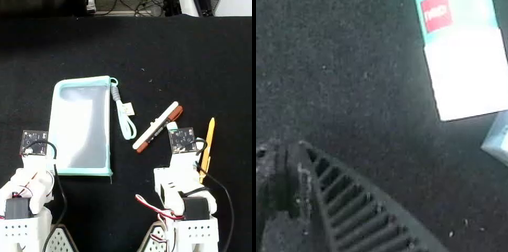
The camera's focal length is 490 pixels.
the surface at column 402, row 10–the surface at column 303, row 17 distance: 2.9 cm
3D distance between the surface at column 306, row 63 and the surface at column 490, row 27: 5.2 cm
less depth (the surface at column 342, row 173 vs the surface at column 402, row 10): the surface at column 342, row 173
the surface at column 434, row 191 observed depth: 14.2 cm
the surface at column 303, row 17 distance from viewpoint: 14.0 cm
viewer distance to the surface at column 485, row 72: 12.1 cm
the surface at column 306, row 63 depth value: 13.9 cm
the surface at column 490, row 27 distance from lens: 12.3 cm
